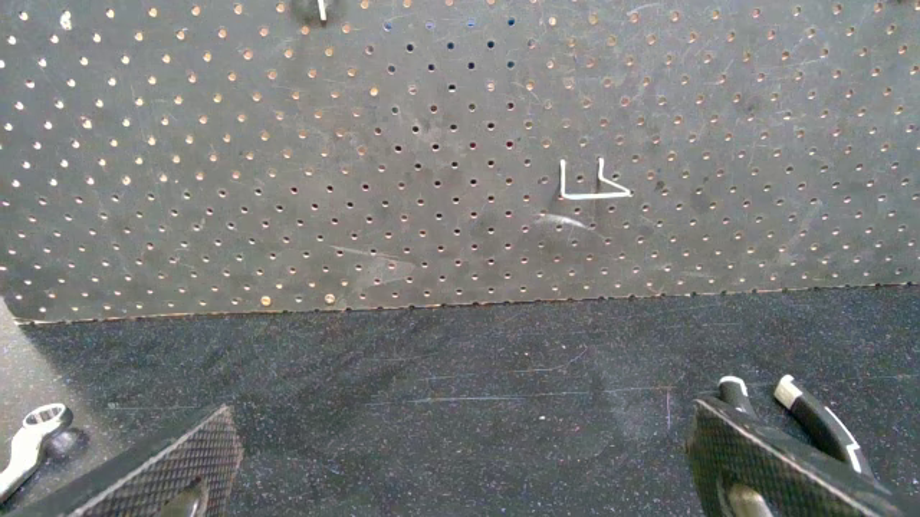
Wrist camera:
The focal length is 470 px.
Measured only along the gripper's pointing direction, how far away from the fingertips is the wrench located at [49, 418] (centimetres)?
12.1
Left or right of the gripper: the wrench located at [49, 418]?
left
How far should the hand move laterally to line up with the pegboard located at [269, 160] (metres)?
0.142 left
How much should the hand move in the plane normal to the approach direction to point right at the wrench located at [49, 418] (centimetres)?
25.2 left, then 13.7 down
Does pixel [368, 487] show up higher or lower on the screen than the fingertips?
lower
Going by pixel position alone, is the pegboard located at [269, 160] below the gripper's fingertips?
no
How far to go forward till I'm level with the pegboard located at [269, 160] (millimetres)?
242
